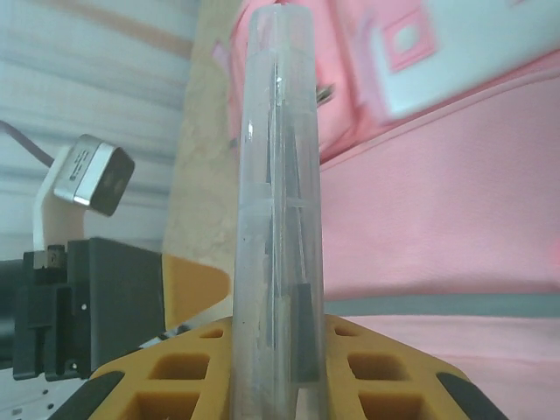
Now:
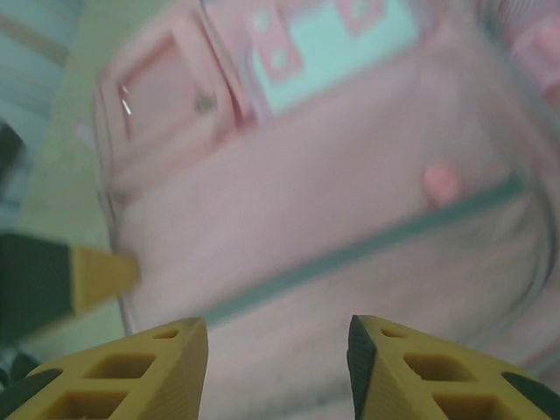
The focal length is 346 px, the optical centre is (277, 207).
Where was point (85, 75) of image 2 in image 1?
[208, 63]
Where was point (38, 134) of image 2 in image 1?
[176, 126]
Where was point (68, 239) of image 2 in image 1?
[209, 224]
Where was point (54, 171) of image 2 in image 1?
[192, 161]
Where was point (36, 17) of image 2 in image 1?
[163, 17]
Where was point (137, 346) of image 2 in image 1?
on the gripper
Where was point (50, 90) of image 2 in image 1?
[181, 83]
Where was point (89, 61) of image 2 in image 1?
[210, 48]
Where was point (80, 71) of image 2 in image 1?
[203, 59]
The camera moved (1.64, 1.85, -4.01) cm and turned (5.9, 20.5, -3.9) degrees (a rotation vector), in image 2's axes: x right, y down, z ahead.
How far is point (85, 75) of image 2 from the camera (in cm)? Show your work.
Match in image 1: (208, 63)
Lens distortion: small
Corrected for the turn = (208, 63) rotated by (-5.9, -20.5, 3.9) degrees = (80, 77)
Shift in x = 80 - 85 = -5 px, too small to triangulate
Depth ≈ 57.0 cm
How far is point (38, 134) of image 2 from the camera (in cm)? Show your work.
Match in image 1: (176, 126)
Lens distortion: small
Corrected for the turn = (176, 126) rotated by (-5.9, -20.5, 3.9) degrees = (29, 139)
Shift in x = 29 - 38 = -9 px, too small to triangulate
Depth ≈ 62.7 cm
